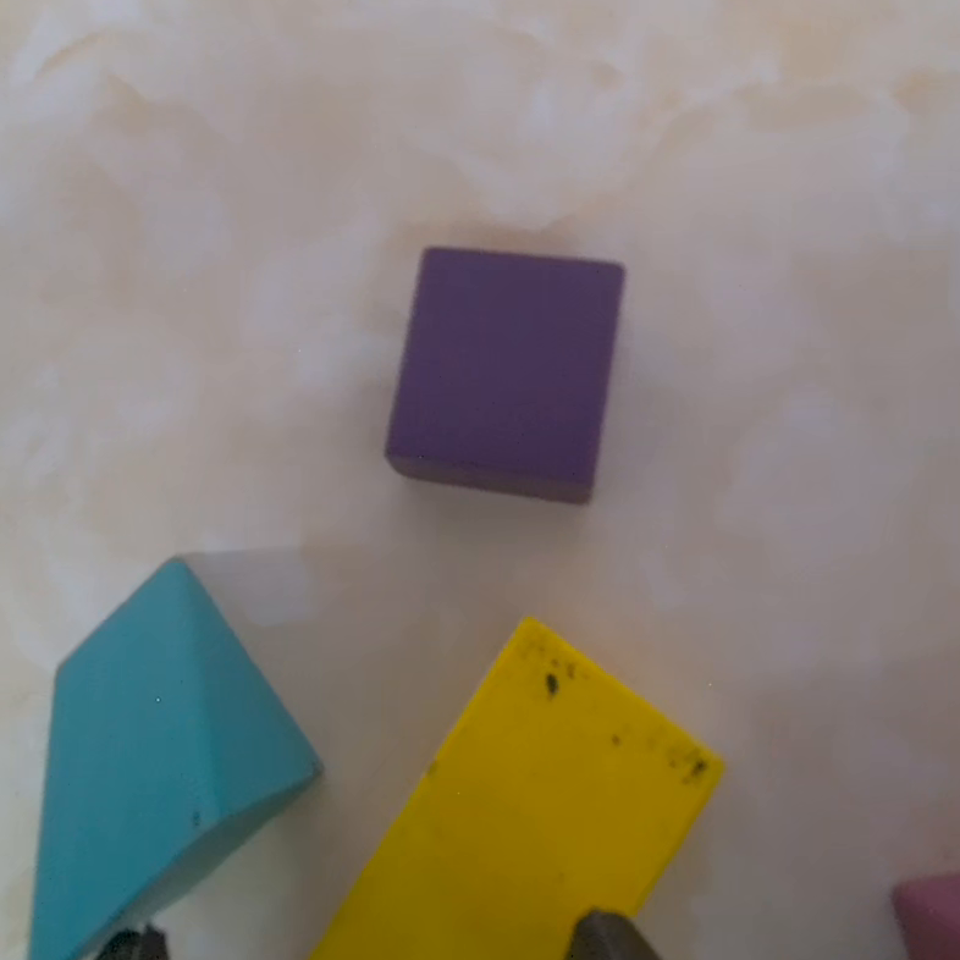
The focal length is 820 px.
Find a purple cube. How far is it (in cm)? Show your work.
Position in the image: (518, 316)
Endpoints: (403, 354), (608, 385)
Size in the image = √((608 - 403)² + (385 - 354)²) = 207 px
Physical size ≈ 2.9 cm
Depth = focal length · physical size / size in the image = 820 · 2.9 / 207 = 11.5 cm
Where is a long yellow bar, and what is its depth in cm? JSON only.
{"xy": [560, 795], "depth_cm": 10.1}
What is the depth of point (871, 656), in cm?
11.1
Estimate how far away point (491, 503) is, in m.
0.127
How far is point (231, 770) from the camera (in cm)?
10.1
